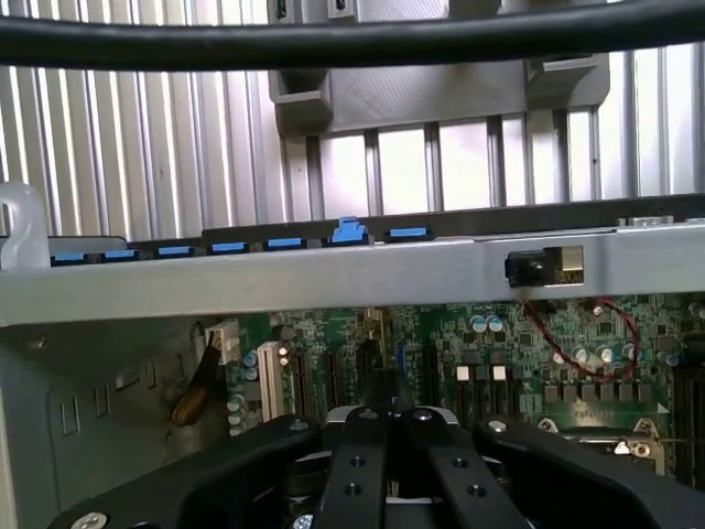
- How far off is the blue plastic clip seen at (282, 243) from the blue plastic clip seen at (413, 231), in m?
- The distance from the blue plastic clip seen at (413, 231) to the blue plastic clip seen at (282, 243) is 0.044 m.
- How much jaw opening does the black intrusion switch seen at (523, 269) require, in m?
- The width of the black intrusion switch seen at (523, 269) is 0.012 m.
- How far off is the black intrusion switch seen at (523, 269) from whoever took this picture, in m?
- Measured from the camera, the black intrusion switch seen at (523, 269) is 0.113 m away.
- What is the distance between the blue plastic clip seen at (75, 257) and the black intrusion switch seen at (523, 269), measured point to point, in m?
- The 3D distance between the blue plastic clip seen at (75, 257) and the black intrusion switch seen at (523, 269) comes to 0.151 m.
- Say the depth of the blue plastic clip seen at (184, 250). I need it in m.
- Along the camera's viewing axis, the blue plastic clip seen at (184, 250) is 0.150 m out.
